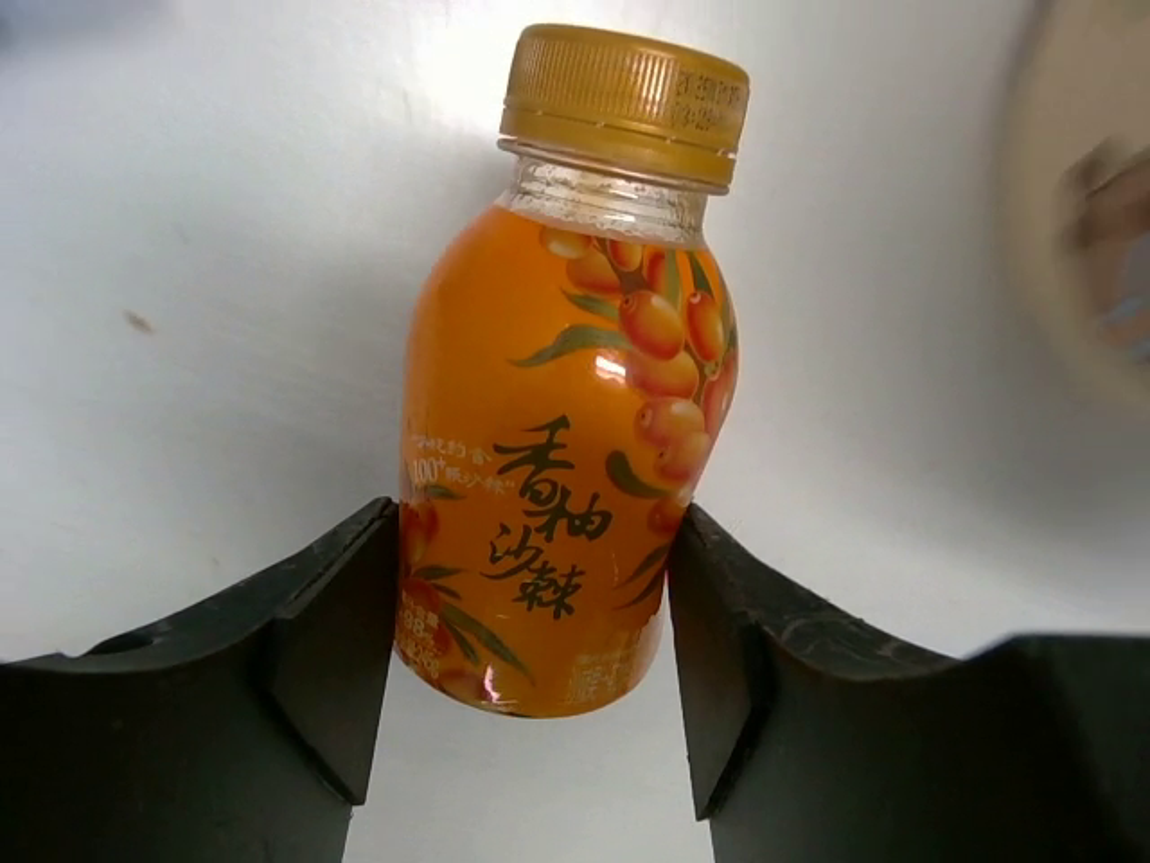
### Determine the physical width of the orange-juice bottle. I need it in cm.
Somewhere near 5.0 cm.

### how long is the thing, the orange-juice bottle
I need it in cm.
It measures roughly 10.4 cm.

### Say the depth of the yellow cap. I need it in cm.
Depth: 9.2 cm.

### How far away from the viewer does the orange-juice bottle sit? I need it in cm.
I'd say 9.5 cm.

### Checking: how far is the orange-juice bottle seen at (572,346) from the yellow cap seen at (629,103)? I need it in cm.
3.2 cm or so.

